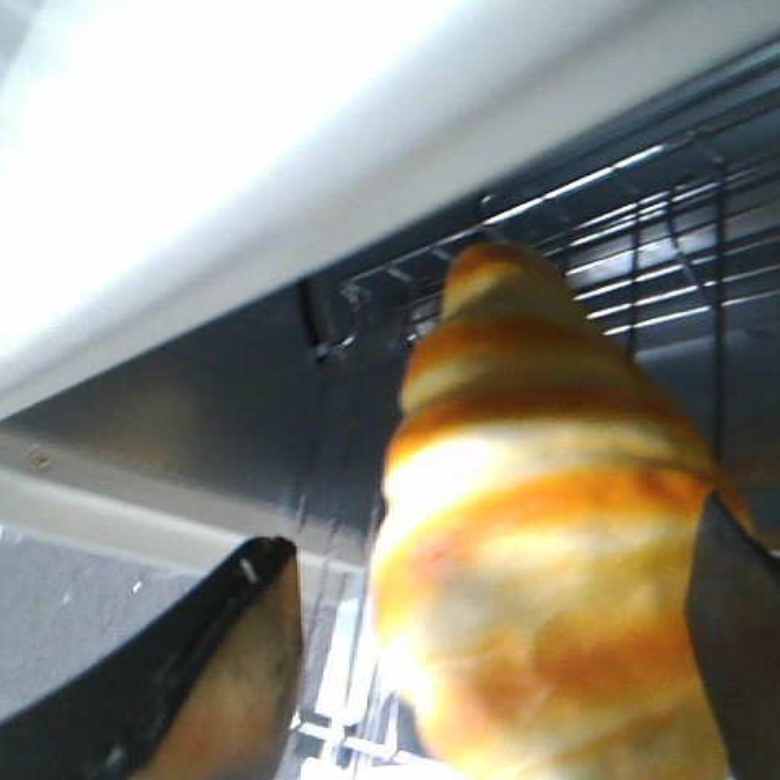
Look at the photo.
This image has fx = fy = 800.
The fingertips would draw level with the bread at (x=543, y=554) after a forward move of one centimetre.
